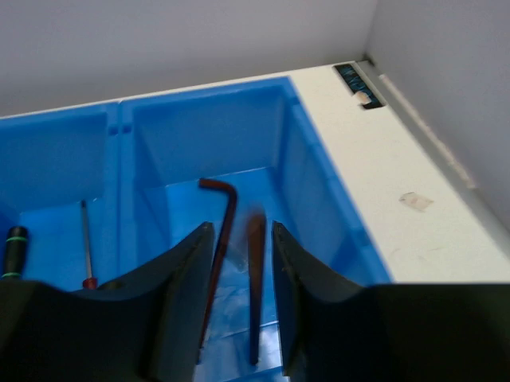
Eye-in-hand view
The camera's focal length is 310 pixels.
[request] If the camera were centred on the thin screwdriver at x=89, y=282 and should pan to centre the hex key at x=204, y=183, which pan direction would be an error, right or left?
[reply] left
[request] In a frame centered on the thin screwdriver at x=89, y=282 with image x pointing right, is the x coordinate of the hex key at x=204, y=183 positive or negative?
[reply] positive
